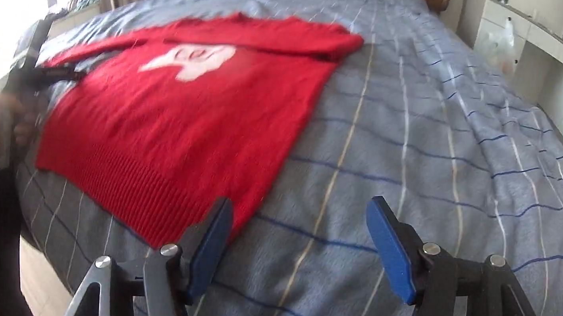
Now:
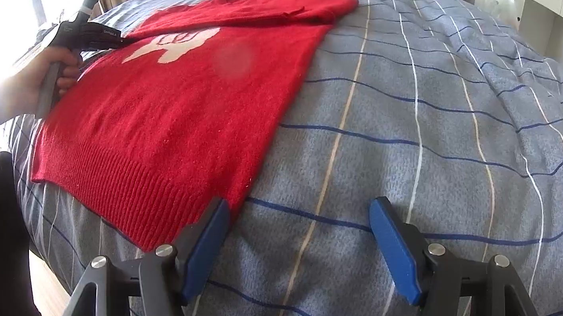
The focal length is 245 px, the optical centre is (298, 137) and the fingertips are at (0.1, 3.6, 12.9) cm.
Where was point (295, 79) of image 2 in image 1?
[303, 116]
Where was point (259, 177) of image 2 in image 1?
[267, 200]
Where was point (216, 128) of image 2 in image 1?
[234, 151]
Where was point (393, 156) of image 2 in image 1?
[380, 192]
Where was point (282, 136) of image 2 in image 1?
[289, 167]
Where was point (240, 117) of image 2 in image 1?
[255, 145]
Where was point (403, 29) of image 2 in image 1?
[402, 73]
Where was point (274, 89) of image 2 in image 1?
[285, 123]
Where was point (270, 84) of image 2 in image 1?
[281, 118]
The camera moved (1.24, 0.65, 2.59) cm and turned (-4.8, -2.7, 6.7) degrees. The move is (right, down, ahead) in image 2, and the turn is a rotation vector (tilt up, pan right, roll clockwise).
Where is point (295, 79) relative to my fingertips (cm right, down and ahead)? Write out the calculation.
In image 1: (303, 116)
Lens distortion: small
Without the rotation = (303, 116) rotated by (4.8, 2.7, -6.7) degrees = (311, 94)
Parallax in x = 311 - 295 = 16 px
Pixels from centre = 311 - 298 = 13 px
Depth = (focal length * move right - pixels from centre * move ahead) / parallax = (245 * 1.24 - 13 * 2.59) / 16 = (303.8 - 33.67) / 16 = 270.13 / 16 = 16.9 cm
Right of the camera = (x - centre x) * depth / focal length = (295 - 298) * 16.9 / 245 = -0.2 cm
Down from the camera = (y - centre y) * depth / focal length = (79 - 137) * 16.9 / 245 = -4.0 cm
Offset = (right, down, depth) - fingertips = (-0.2, -4.0, 16.9) - (0.1, 3.6, 12.9) = (-0.3, -7.6, 4.0) cm
Would the fingertips close on that exact spot? no
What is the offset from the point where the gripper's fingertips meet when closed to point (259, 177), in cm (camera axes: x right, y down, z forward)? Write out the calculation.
In image 1: (267, 200)
Lens distortion: small
Without the rotation = (267, 200) rotated by (4.8, 2.7, -6.7) degrees = (285, 181)
Parallax in x = 285 - 259 = 26 px
Pixels from centre = 285 - 298 = -13 px
Depth = (focal length * move right - pixels from centre * move ahead) / parallax = (245 * 1.24 - (-13) * 2.59) / 26 = (303.8 - (-33.67)) / 26 = 337.47 / 26 = 13.0 cm
Right of the camera = (x - centre x) * depth / focal length = (259 - 298) * 13.0 / 245 = -2.1 cm
Down from the camera = (y - centre y) * depth / focal length = (177 - 137) * 13.0 / 245 = 2.1 cm
Offset = (right, down, depth) - fingertips = (-2.1, 2.1, 13.0) - (0.1, 3.6, 12.9) = (-2.2, -1.5, 0.1) cm
Would the fingertips close on that exact spot? maybe
